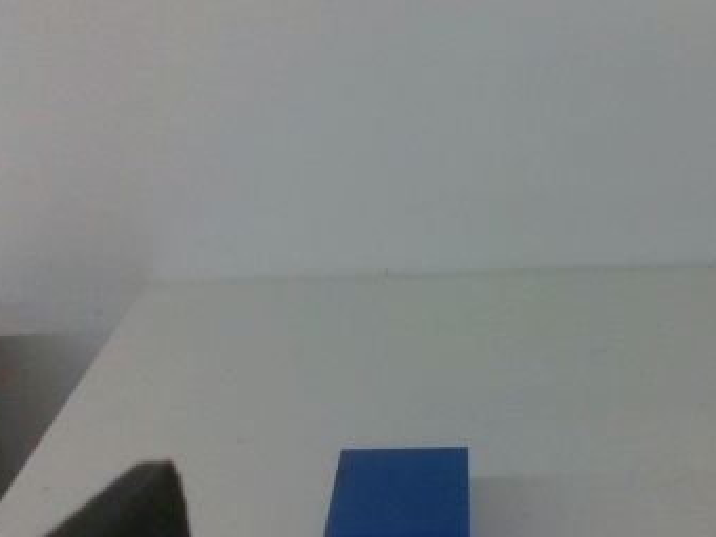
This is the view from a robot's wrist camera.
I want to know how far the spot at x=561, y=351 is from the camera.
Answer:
It's 21 in away.
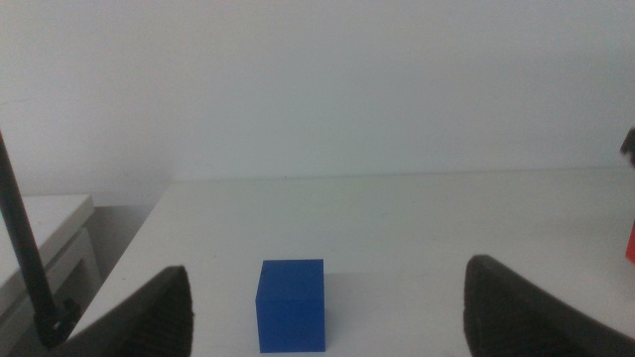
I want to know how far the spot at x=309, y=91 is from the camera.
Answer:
It's 24 in away.
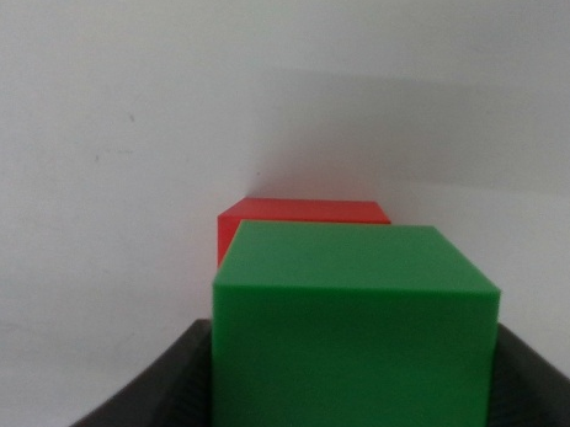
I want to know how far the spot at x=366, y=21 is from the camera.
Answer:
It's 8 in away.
